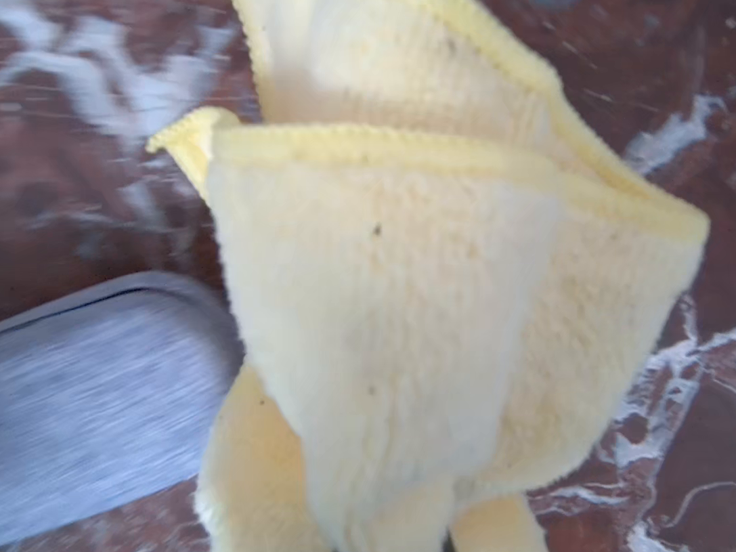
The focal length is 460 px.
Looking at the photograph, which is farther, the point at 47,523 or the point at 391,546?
the point at 47,523

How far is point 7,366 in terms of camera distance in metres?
0.133

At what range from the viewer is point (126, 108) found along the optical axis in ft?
0.477

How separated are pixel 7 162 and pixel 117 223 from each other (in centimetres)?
3.7

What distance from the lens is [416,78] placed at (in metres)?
0.066

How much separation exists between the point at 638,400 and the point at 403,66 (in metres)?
0.178

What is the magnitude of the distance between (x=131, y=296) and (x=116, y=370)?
0.066 feet

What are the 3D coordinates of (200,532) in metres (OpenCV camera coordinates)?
(-0.068, 0.098, 0.201)

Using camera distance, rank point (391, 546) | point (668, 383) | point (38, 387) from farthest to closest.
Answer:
point (668, 383)
point (38, 387)
point (391, 546)

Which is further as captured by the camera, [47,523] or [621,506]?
[621,506]

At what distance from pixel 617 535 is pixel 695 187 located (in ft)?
0.486

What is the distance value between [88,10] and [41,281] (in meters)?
0.085

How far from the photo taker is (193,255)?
16.2 cm

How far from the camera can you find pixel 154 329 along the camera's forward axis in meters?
0.133

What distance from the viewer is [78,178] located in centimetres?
15.2

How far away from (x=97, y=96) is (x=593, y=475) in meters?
0.231

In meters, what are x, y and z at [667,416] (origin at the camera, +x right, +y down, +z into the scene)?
(0.126, 0.055, 0.190)

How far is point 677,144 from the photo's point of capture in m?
0.153

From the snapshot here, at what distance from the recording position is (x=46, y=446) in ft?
0.463

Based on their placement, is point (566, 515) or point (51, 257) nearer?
point (51, 257)

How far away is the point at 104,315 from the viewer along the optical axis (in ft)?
0.429

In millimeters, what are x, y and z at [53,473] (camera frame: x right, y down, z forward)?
(-93, 54, 145)

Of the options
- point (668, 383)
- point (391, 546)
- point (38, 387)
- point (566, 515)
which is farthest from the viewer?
point (566, 515)
